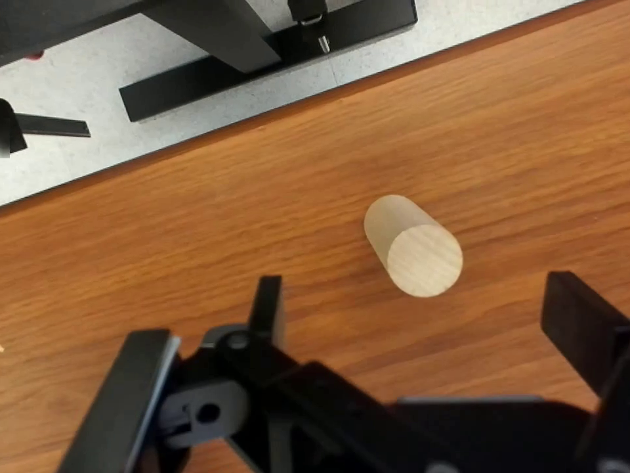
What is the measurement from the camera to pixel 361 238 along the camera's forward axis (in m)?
0.265

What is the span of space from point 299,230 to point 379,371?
9.3 cm

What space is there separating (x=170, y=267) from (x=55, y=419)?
12.5 centimetres

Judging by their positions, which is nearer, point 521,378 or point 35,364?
point 521,378

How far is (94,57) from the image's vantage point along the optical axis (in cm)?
102.1

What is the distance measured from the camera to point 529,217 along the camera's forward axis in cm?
25.5

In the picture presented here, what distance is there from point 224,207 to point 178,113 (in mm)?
825

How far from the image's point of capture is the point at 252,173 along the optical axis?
26.5cm

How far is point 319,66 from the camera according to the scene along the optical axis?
3.176ft

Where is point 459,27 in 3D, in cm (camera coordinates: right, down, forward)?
(28.1, -40.6, 92.5)

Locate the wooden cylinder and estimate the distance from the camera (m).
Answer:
[415,246], 0.206 m

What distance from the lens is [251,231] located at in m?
0.270

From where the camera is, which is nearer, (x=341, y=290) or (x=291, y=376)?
(x=291, y=376)

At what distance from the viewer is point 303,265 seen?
27.0 centimetres

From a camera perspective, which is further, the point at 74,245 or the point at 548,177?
the point at 74,245

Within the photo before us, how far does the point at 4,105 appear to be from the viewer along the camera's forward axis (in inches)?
15.61

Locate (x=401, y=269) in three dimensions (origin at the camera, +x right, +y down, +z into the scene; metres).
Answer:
(0.038, 0.014, 0.207)

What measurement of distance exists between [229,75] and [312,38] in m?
0.182
